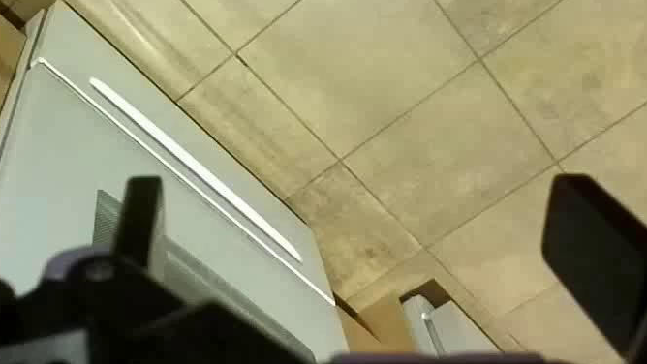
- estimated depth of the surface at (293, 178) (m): 1.58
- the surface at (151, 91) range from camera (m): 1.34
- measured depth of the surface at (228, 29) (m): 1.34
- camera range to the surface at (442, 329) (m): 1.82
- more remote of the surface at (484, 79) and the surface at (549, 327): surface at (549, 327)
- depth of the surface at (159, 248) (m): 0.14
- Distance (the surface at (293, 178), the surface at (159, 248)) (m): 1.45
